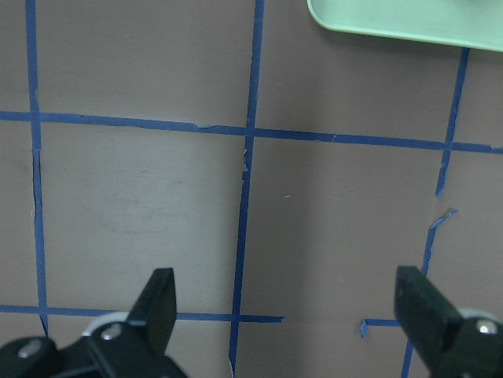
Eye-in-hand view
Distance from the claw tips to the light-green tray at (458, 23) is estimated at 39.9 cm.
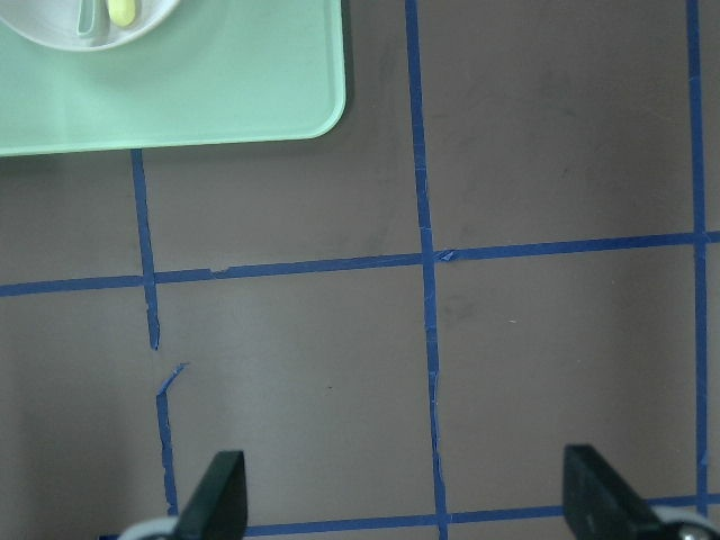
Distance from the claw tips to the light-green tray at (231, 70) is estimated at 38.0 cm.
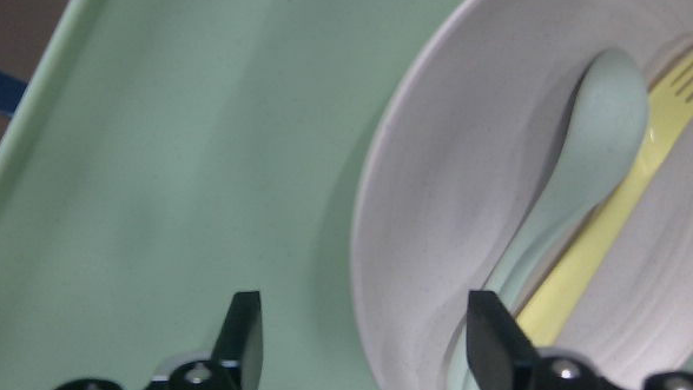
Distance from the claw tips to the small pale-yellow plastic fork at (549, 305) is estimated at 9.8 cm.
